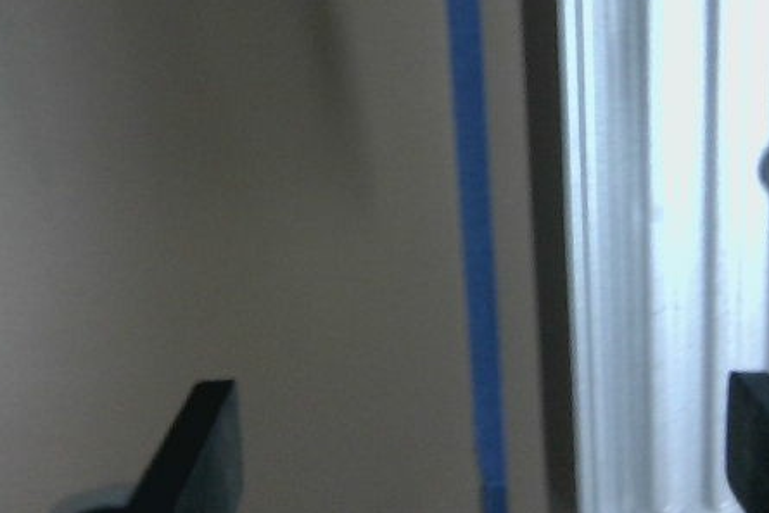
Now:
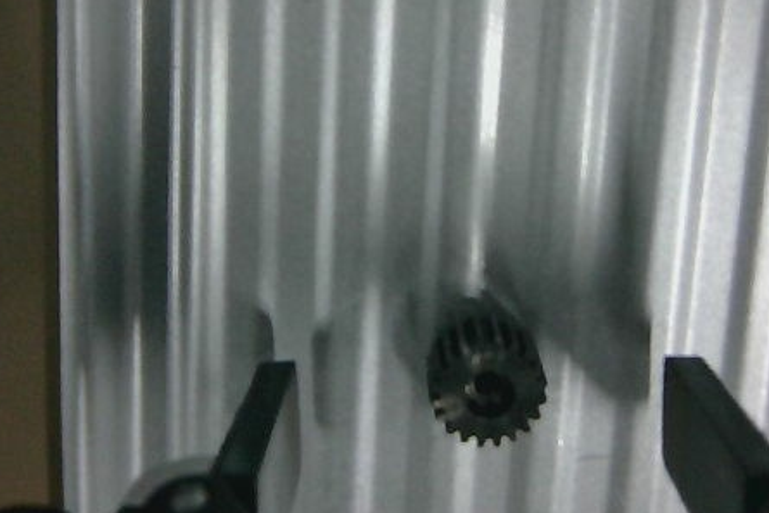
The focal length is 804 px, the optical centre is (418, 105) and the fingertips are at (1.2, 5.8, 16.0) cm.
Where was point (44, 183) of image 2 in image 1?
[526, 110]
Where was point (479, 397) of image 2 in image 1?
out of view
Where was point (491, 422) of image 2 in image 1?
out of view
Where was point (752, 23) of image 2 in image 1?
out of view
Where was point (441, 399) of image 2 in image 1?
out of view
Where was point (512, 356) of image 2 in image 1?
out of view
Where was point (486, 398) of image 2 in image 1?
out of view
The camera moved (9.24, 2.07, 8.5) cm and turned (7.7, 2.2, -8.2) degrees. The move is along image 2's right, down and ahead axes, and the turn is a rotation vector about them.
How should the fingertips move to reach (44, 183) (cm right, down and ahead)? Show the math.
Match in image 1: (526, 110)
Lens distortion: small
Corrected for the turn = (526, 110) rotated by (-7.7, -2.2, 8.2) degrees = (486, 232)
Shift in x = 486 - 44 = 442 px
Pixels from centre = 486 - 418 = 68 px
Depth = (focal length × move right - pixels from centre × move ahead) / shift = (804 × 9.24 - 68 × 8.5) / 442 = (7428.96 - 578) / 442 = 6850.96 / 442 = 15.5 cm
Right of the camera = (x - centre x) × depth / focal length = (44 - 418) × 15.5 / 804 = -7.2 cm
Down from the camera = (y - centre y) × depth / focal length = (183 - 105) × 15.5 / 804 = 1.5 cm
Offset = (right, down, depth) - fingertips = (-7.2, 1.5, 15.5) - (1.2, 5.8, 16.0) = (-8.4, -4.3, -0.5) cm
Is that point where the fingertips would close? no
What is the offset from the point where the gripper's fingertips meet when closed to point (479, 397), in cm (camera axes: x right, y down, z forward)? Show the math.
Match in image 1: out of view, so can't triangulate
Depth by eye ≈ 14.8 cm
Right of the camera = (x - centre x) × depth / focal length = (479 - 418) × 14.8 / 804 = 1.1 cm
Down from the camera = (y - centre y) × depth / focal length = (397 - 105) × 14.8 / 804 = 5.4 cm
Offset = (right, down, depth) - fingertips = (1.1, 5.4, 14.8) - (1.2, 5.8, 16.0) = (-0.1, -0.4, -1.2) cm
Is that point where the fingertips would close? yes
